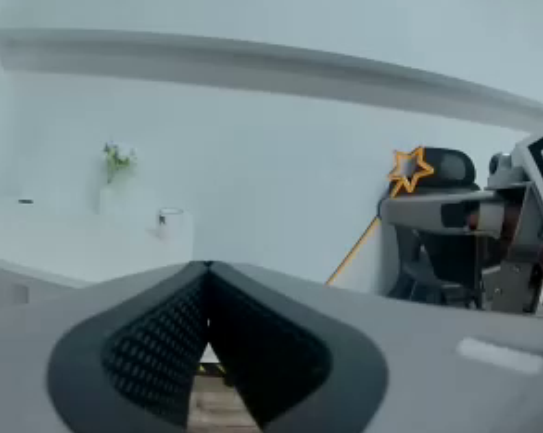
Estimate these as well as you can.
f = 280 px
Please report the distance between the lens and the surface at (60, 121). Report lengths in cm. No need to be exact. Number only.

90

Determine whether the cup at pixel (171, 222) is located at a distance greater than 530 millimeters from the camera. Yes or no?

yes

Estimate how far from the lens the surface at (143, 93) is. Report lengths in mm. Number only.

957

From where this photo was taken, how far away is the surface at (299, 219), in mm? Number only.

1223

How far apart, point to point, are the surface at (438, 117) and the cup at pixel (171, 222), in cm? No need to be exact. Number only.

133

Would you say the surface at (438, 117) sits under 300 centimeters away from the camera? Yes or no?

yes

